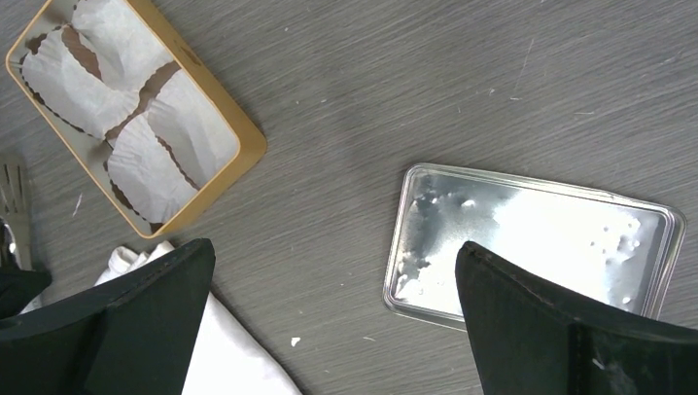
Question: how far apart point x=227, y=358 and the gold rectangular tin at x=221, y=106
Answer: My estimate is 0.210 meters.

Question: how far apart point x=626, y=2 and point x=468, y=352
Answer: My estimate is 0.277 meters.

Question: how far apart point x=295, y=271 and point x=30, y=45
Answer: My estimate is 0.287 meters.

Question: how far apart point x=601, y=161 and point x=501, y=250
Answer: My estimate is 0.095 meters.

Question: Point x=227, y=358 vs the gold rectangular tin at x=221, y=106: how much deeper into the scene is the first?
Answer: That's about 0.050 meters.

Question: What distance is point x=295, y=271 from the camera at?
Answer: Estimated at 0.356 meters.

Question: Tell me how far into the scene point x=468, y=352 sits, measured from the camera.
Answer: The camera is 0.337 meters from point x=468, y=352.

